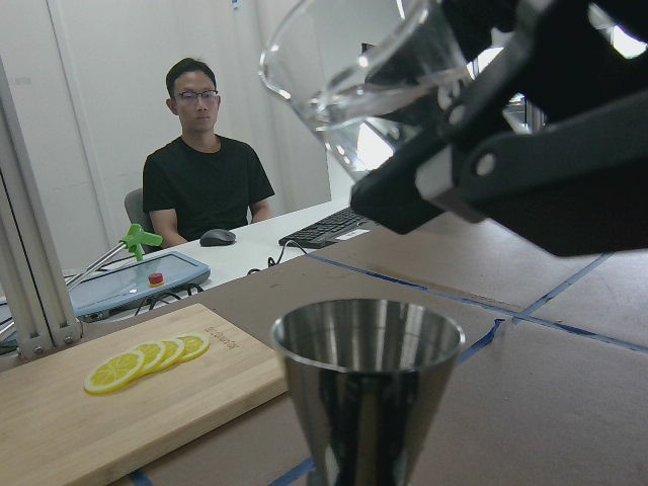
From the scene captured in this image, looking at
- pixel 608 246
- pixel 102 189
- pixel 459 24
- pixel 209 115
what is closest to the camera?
pixel 608 246

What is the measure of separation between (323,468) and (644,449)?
25.8 cm

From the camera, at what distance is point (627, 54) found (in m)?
0.10

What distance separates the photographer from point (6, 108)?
50.7 centimetres

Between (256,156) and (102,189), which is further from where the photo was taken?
(102,189)

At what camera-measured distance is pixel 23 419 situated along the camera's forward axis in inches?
16.11

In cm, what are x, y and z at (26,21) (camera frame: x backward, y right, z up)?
(-207.0, -131.9, 99.3)

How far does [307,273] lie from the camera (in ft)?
2.40

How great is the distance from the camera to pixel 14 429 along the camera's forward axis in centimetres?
39.6

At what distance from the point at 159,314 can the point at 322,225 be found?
0.76 m

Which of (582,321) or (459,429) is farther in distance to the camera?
(582,321)

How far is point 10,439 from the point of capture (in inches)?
15.08

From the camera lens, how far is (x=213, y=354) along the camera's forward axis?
1.581ft

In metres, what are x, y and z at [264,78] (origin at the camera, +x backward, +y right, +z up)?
(-0.132, -0.017, 0.047)

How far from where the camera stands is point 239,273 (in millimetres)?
1081

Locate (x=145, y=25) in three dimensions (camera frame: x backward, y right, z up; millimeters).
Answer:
(-2394, -913, 1121)

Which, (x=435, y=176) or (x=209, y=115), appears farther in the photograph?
(x=209, y=115)

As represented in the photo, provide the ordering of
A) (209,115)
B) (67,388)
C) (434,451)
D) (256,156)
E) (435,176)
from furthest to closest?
(256,156) → (209,115) → (67,388) → (434,451) → (435,176)

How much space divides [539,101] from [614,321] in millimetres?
482

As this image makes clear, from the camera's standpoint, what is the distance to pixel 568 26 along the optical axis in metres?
0.09

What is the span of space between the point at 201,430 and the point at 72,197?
2257 mm

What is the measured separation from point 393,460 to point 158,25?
270.7cm

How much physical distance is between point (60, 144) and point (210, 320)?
6.833ft
